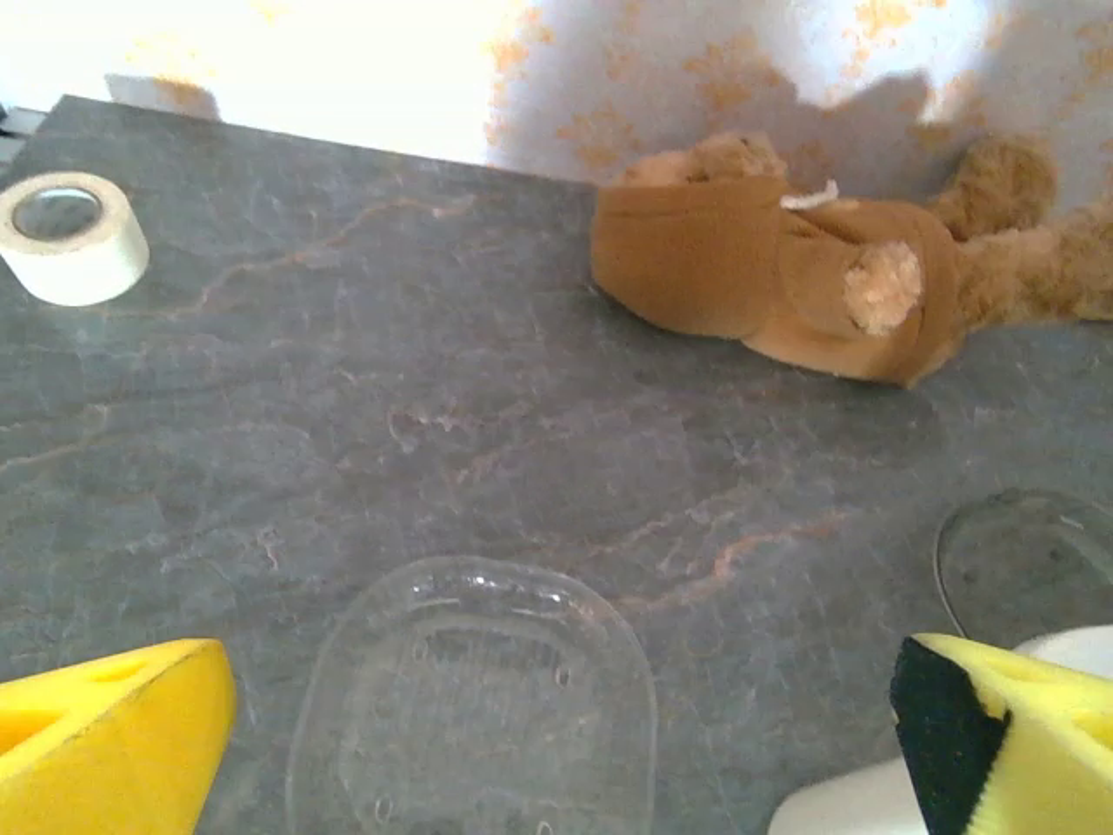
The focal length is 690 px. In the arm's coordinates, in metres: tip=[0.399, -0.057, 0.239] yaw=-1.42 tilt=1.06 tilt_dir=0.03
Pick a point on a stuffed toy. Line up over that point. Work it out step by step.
Stuffed toy: at (783, 263)
Spot straight below the gripper: (453, 808)
Offset right in the picture ≈ 0.148 m
Offset up in the picture ≈ 0.244 m
Picture right, in the arm's axes = (cos(yaw), sin(yaw)) = (cos(-1.42), sin(-1.42)) = (0.150, -0.989)
Picture up, in the arm's axes = (-sin(yaw), cos(yaw)) = (0.989, 0.150)
Move = offset right · picture right + offset up · picture up = 0.148 · (0.150, -0.989) + 0.244 · (0.989, 0.150) = (0.264, -0.110) m
New position = tip + move = (0.399, -0.057) + (0.264, -0.110) = (0.663, -0.167) m
Length of the move = √(0.264² + (-0.110)²) = 0.286 m
Lined up before the move (within 0.02 m)? 0.286 ≥ 0.02, so no
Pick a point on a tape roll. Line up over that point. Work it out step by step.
Tape roll: at (70, 237)
Spot straight below the gripper: (453, 808)
Offset right in the picture ≈ -0.221 m
Offset up in the picture ≈ 0.255 m
Picture right, in the arm's axes = (cos(yaw), sin(yaw)) = (cos(-1.42), sin(-1.42)) = (0.150, -0.989)
Picture up, in the arm's axes = (-sin(yaw), cos(yaw)) = (0.989, 0.150)
Move = offset right · picture right + offset up · picture up = -0.221 · (0.150, -0.989) + 0.255 · (0.989, 0.150) = (0.219, 0.257) m
New position = tip + move = (0.399, -0.057) + (0.219, 0.257) = (0.618, 0.200) m
Length of the move = √(0.219² + 0.257²) = 0.338 m
Lined up before the move (within 0.02 m)? 0.338 ≥ 0.02, so no
